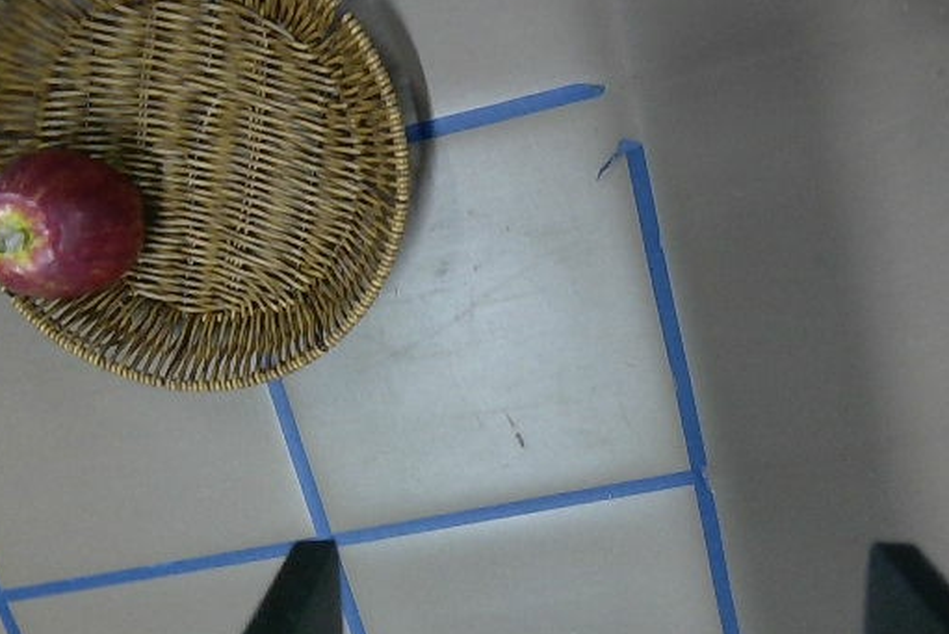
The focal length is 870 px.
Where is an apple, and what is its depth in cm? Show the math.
Location: (56, 225)
Opposite edges: (40, 297), (76, 152)
Span in the image = √((76 − 40)² + (297 − 152)²) = 149 px
Actual span ≈ 7.6 cm
Distance = focal length × actual span / span in the image = 870 × 7.6 / 149 = 44.4 cm
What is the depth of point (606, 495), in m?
0.532
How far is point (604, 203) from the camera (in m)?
0.475
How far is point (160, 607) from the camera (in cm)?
58.1
